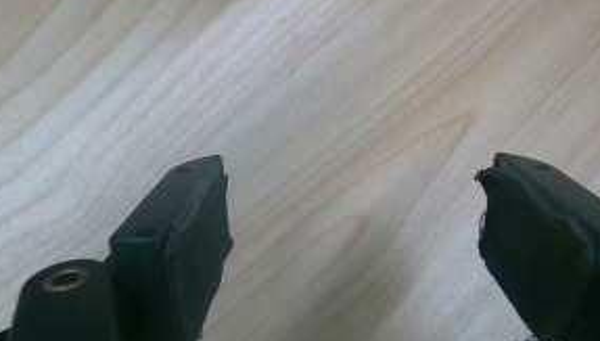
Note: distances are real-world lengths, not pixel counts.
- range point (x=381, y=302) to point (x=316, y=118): 6cm
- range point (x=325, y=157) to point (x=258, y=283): 4cm
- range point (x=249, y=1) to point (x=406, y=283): 10cm
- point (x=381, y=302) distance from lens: 13cm
